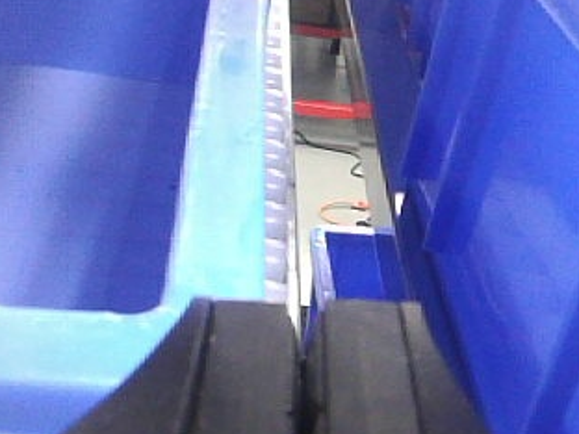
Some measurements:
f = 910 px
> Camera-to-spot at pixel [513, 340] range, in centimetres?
Approximately 34.1cm.
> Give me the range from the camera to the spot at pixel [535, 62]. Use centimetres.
Approximately 34.2cm.
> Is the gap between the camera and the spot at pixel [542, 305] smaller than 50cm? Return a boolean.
True
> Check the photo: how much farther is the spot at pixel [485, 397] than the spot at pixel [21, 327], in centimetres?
Approximately 20.9cm.
